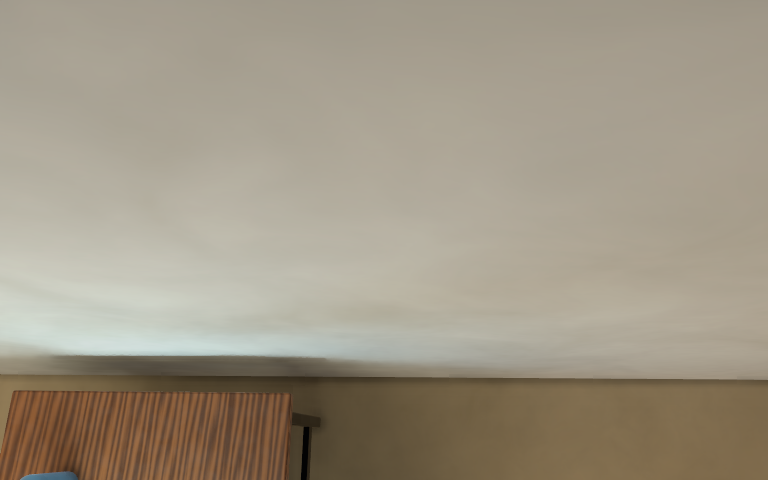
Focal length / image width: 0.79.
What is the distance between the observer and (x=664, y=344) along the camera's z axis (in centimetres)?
164.3

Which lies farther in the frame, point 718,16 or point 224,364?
point 224,364

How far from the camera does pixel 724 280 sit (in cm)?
99.2

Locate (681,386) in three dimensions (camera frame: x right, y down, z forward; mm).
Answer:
(1223, 602, 2507)

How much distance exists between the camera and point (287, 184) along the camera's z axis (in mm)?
643

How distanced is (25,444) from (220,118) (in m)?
1.876

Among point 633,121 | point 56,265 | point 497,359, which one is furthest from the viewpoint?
point 497,359

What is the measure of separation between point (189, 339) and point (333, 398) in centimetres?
105.9

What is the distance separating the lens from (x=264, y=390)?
264.4cm

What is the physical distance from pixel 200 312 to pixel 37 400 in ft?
3.381

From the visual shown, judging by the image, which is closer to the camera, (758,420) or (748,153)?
(748,153)

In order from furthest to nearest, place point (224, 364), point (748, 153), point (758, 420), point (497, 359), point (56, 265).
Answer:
point (758, 420)
point (224, 364)
point (497, 359)
point (56, 265)
point (748, 153)

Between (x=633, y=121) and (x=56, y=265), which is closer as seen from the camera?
(x=633, y=121)

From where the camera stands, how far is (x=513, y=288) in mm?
1066

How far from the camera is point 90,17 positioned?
39.0 cm

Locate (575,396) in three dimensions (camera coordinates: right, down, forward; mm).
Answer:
(794, 649, 2529)

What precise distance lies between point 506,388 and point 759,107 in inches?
87.20

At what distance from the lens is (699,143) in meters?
0.541

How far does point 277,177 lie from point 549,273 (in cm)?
51.8

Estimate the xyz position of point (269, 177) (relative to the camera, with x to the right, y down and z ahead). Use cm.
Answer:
(-11.8, -6.4, 62.6)

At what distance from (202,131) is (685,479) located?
252.2 centimetres

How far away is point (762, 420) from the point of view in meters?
2.442

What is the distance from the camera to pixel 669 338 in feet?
5.079
